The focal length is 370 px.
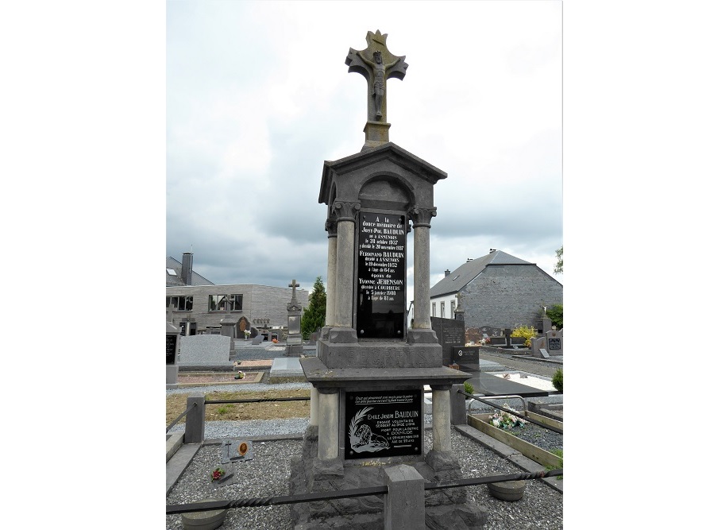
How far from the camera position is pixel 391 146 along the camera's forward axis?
468cm

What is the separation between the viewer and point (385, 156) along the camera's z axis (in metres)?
4.79

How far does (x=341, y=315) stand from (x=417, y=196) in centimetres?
184

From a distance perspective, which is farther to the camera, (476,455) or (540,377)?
(540,377)

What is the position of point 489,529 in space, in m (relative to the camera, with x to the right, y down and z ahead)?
(1.51, 2.92, 4.06)

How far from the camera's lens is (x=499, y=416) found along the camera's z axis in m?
7.91

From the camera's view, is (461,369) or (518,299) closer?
(461,369)

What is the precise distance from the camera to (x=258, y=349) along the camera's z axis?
26.7 meters

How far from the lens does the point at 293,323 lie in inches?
999

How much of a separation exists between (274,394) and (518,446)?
7.24m

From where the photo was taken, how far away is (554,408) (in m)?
9.19

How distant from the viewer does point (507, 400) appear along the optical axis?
10.1 metres

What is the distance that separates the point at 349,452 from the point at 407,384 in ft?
3.33

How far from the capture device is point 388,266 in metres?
4.82

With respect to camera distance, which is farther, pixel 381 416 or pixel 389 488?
pixel 381 416

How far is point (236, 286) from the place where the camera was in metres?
47.3

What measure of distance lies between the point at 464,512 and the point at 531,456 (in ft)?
8.87

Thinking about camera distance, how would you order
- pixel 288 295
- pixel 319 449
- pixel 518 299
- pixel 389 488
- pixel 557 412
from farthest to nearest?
pixel 288 295
pixel 518 299
pixel 557 412
pixel 319 449
pixel 389 488

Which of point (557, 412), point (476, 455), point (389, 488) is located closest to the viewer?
point (389, 488)

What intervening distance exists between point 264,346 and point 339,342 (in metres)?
26.6

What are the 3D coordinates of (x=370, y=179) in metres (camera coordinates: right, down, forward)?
(0.23, -1.12, 4.85)

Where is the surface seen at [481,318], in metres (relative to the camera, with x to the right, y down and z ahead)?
(13.18, 5.44, 37.72)

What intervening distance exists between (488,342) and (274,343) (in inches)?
719
